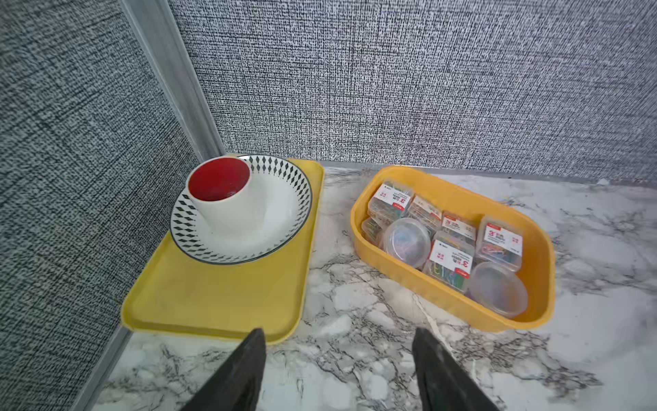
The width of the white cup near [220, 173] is 7.5 cm.
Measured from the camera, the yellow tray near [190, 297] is 29.0 cm away.
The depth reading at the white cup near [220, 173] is 31.4 cm.
